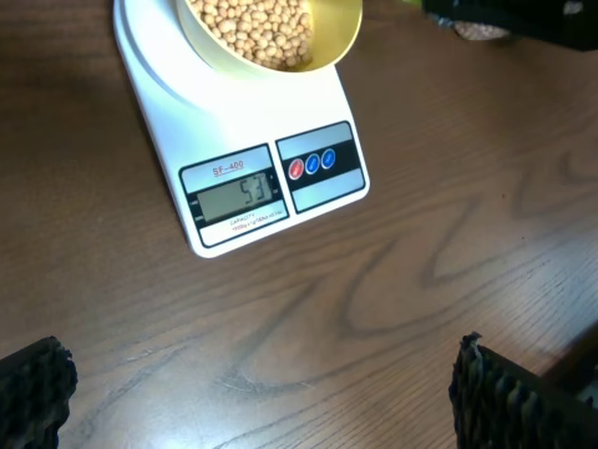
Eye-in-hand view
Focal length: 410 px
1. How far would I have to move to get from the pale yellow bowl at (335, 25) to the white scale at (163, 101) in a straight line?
~4.9 inches.
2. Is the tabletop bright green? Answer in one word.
No
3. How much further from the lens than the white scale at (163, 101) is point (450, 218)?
~5.3 inches.
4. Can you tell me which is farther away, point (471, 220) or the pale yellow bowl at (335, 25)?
Point (471, 220).
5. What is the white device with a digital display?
A digital kitchen scale
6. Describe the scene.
A white digital kitchen scale sits on a dark brown wood-grain table, with a pale yellow bowl of small round beige beans on top of it. The black ridged fingers of a gripper show at the lower corners. Another dark object is partly visible at the top right.
